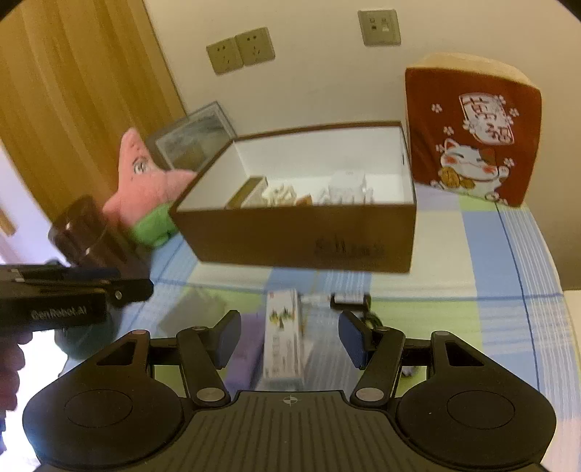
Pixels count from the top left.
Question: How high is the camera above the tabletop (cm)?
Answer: 29.6 centimetres

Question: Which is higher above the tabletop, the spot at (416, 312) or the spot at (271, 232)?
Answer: the spot at (271, 232)

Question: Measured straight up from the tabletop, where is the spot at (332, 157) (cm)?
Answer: 4.8 centimetres

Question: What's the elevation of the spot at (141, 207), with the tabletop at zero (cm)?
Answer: 10.5 centimetres

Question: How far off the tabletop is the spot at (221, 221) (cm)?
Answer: 9.8 centimetres

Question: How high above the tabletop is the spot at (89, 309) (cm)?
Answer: 21.8 centimetres

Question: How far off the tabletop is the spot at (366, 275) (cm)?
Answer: 0.0 centimetres

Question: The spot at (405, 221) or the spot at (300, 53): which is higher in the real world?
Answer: the spot at (300, 53)

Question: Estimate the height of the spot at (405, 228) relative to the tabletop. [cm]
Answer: 8.5 centimetres

